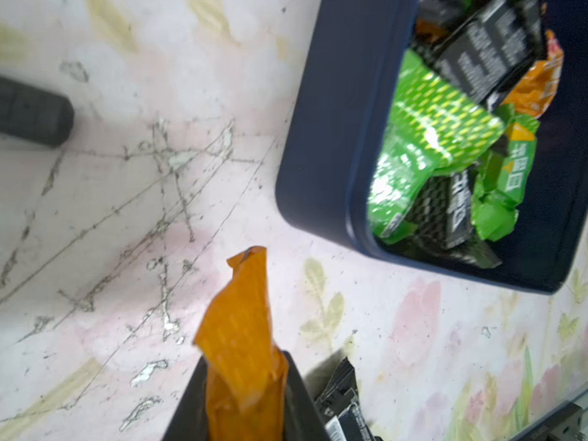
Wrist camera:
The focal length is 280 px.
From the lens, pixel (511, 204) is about 21.0 cm away.
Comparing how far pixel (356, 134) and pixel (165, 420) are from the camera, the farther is pixel (165, 420).
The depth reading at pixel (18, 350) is 10.0 cm.
